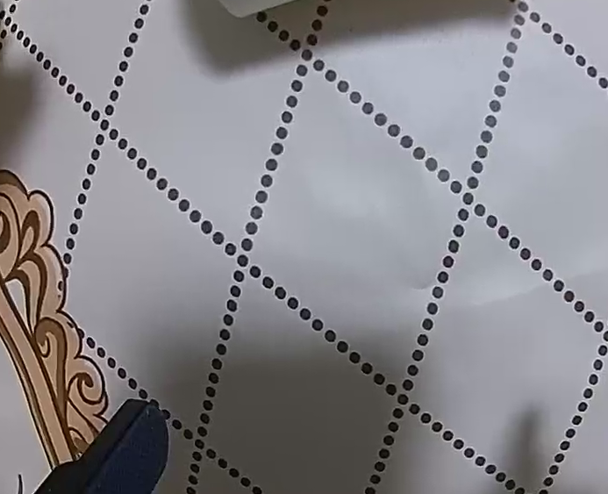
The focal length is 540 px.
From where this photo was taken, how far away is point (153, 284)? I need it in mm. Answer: Close to 132 mm.
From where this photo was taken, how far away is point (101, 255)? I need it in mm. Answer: Close to 133 mm.
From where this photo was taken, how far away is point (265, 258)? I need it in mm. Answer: Close to 129 mm.
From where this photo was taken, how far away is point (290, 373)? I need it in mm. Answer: Close to 131 mm.
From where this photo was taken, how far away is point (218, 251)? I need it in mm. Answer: Close to 130 mm.
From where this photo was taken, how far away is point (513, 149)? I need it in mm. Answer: Close to 120 mm.
